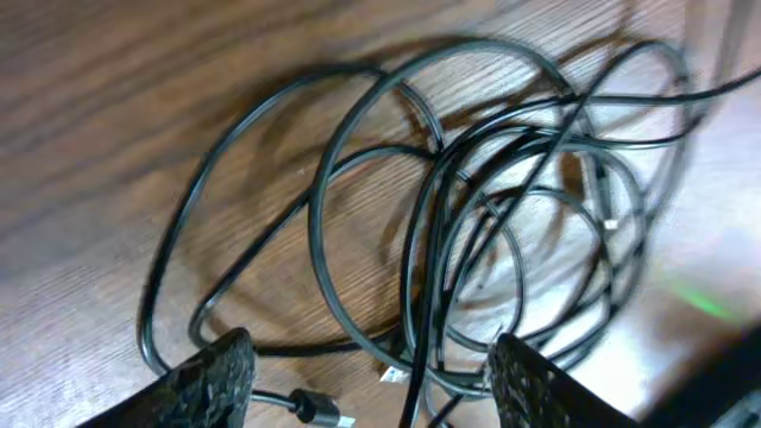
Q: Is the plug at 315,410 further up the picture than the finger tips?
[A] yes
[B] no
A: B
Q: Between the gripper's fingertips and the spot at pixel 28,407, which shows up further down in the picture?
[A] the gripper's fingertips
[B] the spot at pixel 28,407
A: B
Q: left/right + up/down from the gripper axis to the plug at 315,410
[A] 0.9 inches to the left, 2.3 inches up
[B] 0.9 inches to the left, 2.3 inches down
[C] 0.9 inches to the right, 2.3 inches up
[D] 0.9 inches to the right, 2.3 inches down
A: B
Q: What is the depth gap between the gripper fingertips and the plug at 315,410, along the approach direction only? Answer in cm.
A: 2.7 centimetres
